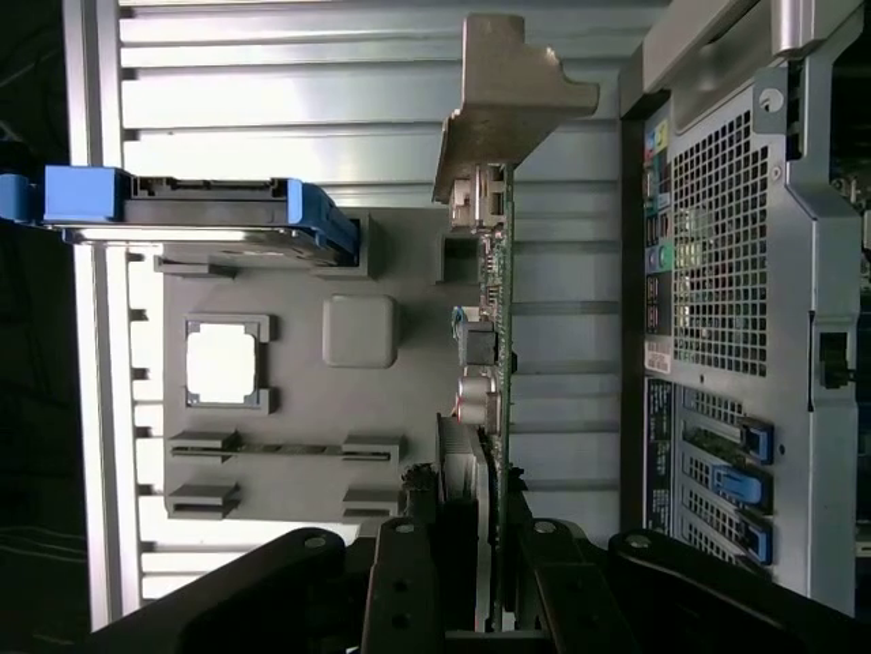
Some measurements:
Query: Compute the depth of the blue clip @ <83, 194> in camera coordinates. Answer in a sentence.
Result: The blue clip @ <83, 194> has a depth from the camera of 193 millimetres.
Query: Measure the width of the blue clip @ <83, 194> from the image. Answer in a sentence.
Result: The span of the blue clip @ <83, 194> from edge to edge is 27 millimetres.
